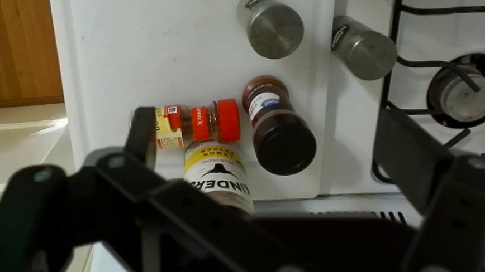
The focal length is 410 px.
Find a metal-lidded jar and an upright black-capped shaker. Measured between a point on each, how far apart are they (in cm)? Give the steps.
Metal-lidded jar: pixel (272, 25), depth ≈ 32.6 cm
Upright black-capped shaker: pixel (278, 124), depth ≈ 33.5 cm
Difference in the image plane ≈ 8.0 cm
Depth difference = 33.5 - 32.6 = 0.9 cm
Straight-line distance = √(difference in the image plane² + depth difference²) = √(8.0² + 0.9²) = 8.1 cm
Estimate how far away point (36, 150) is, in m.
1.090
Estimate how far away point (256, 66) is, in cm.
43.0
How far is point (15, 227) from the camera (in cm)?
8.9
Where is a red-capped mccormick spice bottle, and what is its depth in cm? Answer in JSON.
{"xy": [188, 124], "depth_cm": 41.1}
